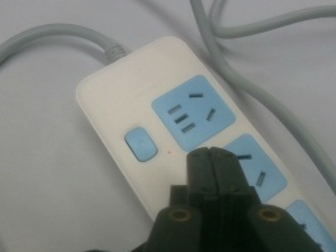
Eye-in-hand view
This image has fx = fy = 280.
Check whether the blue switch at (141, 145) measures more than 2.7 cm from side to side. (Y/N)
N
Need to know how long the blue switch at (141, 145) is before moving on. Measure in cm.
1.8 cm
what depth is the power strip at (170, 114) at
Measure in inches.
5.7 in
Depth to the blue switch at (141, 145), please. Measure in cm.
14.0 cm
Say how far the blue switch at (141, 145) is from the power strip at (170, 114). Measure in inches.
0.9 in
